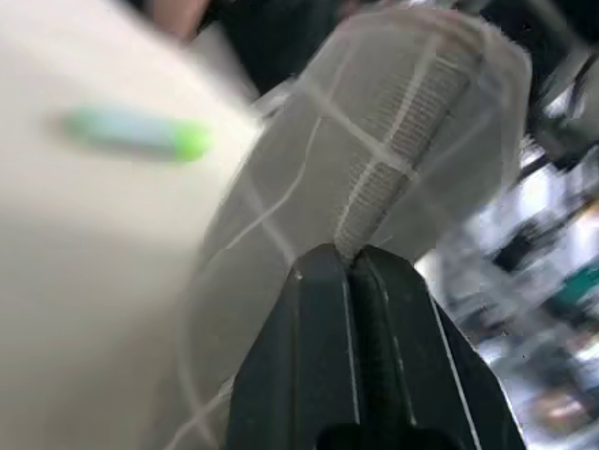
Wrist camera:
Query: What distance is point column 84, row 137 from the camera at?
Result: approximately 290 mm
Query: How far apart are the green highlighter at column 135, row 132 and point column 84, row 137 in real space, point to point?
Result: approximately 37 mm
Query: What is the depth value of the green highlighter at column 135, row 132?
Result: approximately 321 mm
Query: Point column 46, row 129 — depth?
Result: approximately 271 mm
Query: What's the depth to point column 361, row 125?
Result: approximately 101 mm
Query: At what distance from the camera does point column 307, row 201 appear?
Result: approximately 111 mm
